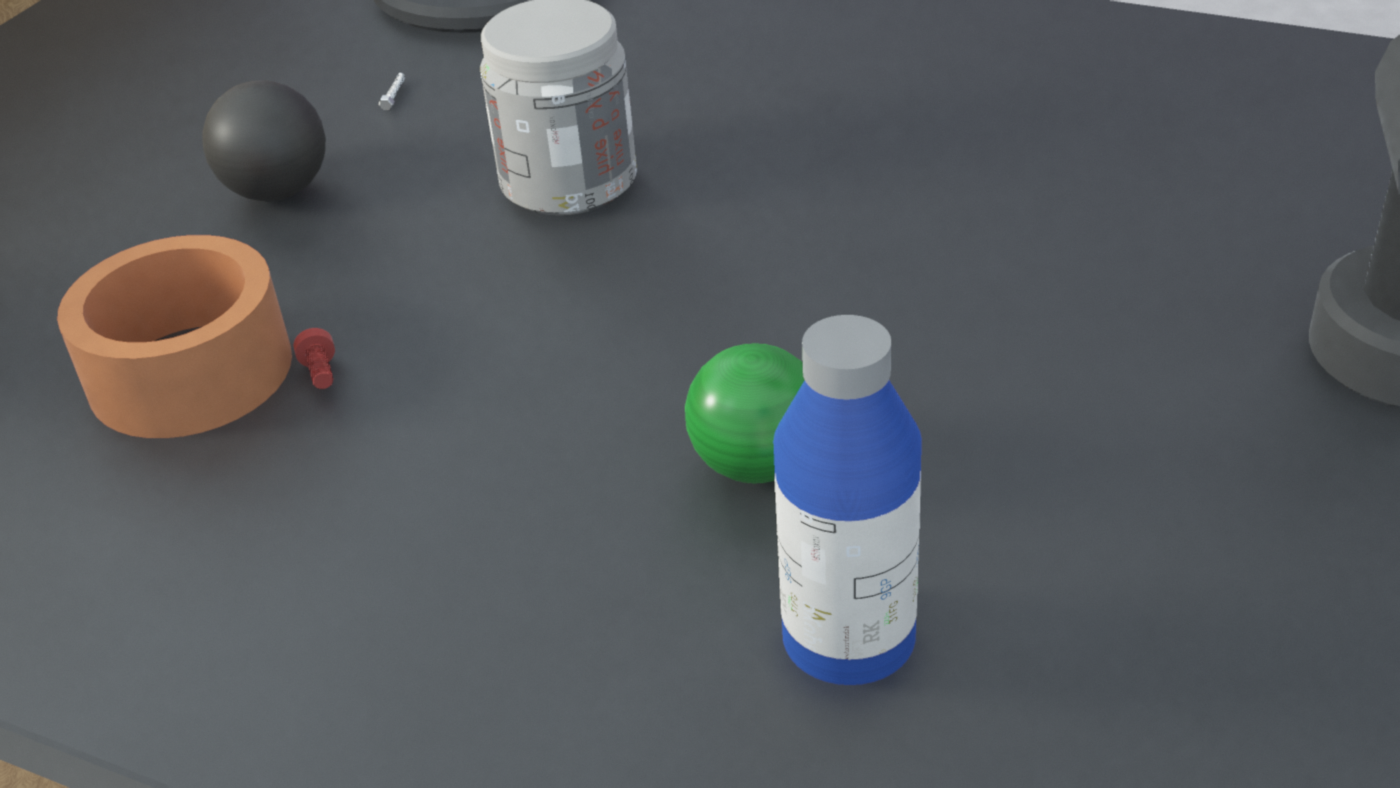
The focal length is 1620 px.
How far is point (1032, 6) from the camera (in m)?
1.042
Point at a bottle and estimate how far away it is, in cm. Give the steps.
Pixel: (848, 508)
Edges: (776, 500), (919, 500)
Span in pixels = 919 - 776 = 143 px
Actual span ~ 5.1 cm
Depth = focal length * actual span / span in pixels = 1620 * 5.1 / 143 = 57.8 cm
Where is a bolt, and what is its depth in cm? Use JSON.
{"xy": [389, 98], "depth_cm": 98.8}
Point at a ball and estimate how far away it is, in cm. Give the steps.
Pixel: (742, 409)
Edges: (720, 473), (759, 344)
Span in pixels = sqrt((759 - 720)**2 + (473 - 344)**2) = 135 px
Actual span ~ 5.7 cm
Depth = focal length * actual span / span in pixels = 1620 * 5.7 / 135 = 68.4 cm
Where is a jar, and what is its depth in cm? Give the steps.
Pixel: (558, 106)
Edges: (488, 114), (629, 99)
Span in pixels = sqrt((629 - 488)**2 + (114 - 99)**2) = 142 px
Actual span ~ 7.5 cm
Depth = focal length * actual span / span in pixels = 1620 * 7.5 / 142 = 85.6 cm
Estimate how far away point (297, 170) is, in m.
0.888
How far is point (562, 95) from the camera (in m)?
0.834
